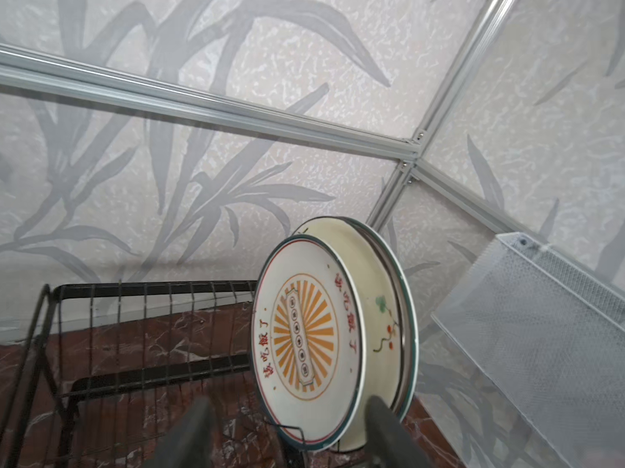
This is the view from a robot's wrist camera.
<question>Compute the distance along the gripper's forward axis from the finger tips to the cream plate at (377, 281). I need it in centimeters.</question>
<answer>Approx. 12.5 centimeters.</answer>
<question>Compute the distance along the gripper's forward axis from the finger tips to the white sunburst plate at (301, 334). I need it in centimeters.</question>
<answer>Approx. 15.6 centimeters.</answer>
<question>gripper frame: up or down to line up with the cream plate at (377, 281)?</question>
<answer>For pointing at the cream plate at (377, 281), the required vertical shift in the tool frame is down.</answer>
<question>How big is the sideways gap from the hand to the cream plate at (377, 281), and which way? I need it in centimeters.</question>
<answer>From here, 6.9 centimeters to the right.</answer>
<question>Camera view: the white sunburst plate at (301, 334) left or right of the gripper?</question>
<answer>Right!</answer>
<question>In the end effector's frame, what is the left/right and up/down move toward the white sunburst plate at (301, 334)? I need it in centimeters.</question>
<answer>The gripper should go 1.3 centimeters to the right and 10.9 centimeters down.</answer>
